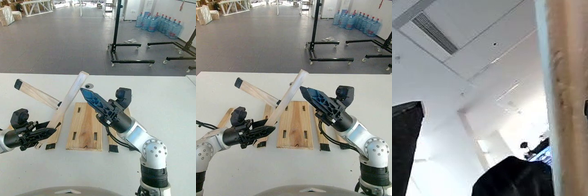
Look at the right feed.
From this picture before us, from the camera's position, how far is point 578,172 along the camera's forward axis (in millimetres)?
121

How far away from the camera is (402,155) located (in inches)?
3.30

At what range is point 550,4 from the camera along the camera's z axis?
10.9 centimetres

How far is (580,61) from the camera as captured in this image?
108 mm

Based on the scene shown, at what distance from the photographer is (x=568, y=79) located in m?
0.112

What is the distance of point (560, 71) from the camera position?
0.113 meters

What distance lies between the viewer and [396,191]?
0.079 meters
